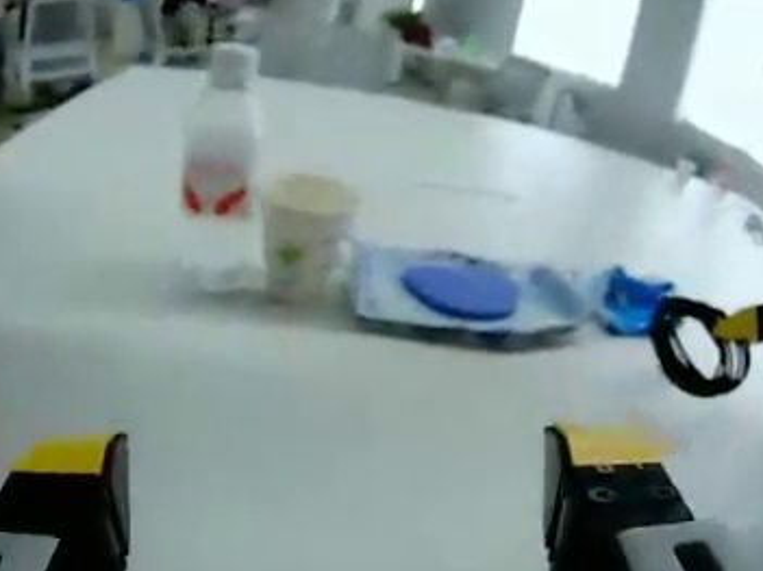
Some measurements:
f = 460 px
A scanner reads this picture one horizontal line at a time, beginning with the top line. Which of the cup or the bottle near 222,122 does it reach first?

the bottle

If the camera were level and pointing due north, would the bottle near 222,122 be toward the west or east?

west

